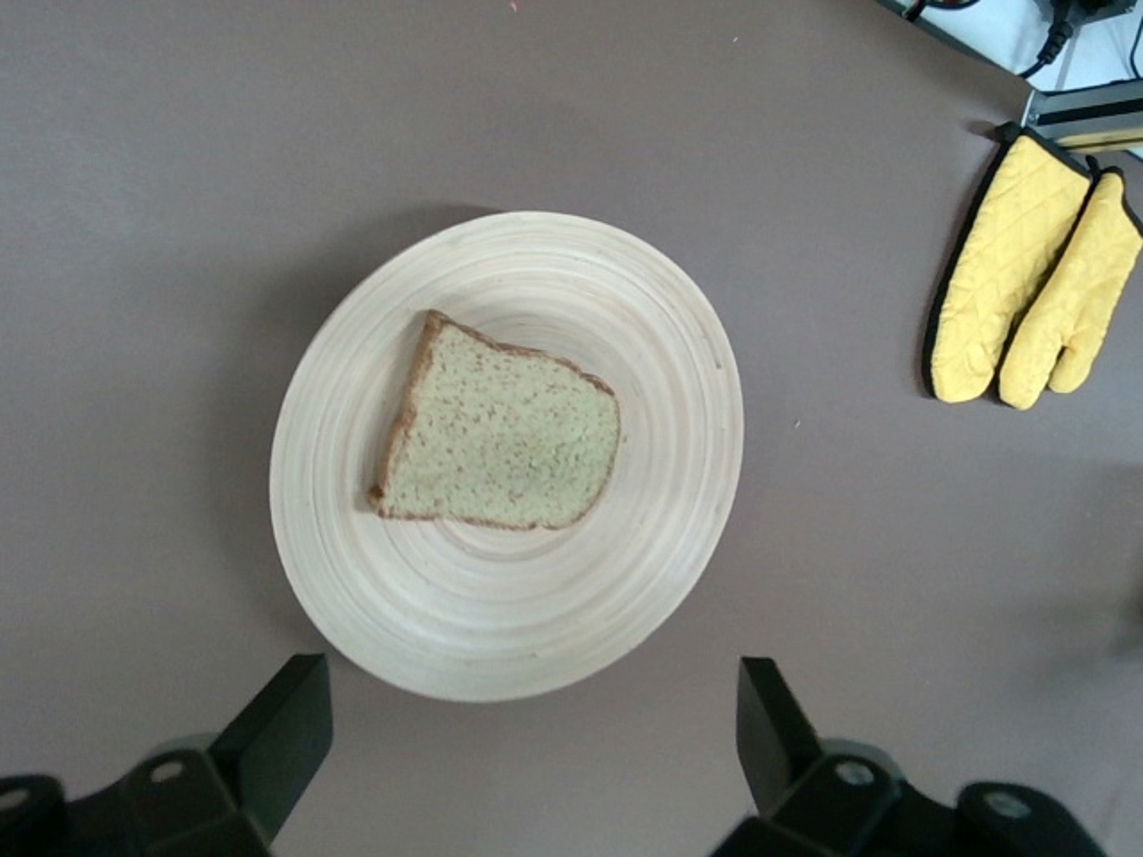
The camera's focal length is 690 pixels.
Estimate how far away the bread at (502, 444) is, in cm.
41.7
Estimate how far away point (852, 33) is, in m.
0.493
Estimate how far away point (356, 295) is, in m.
0.344
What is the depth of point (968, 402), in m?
0.652
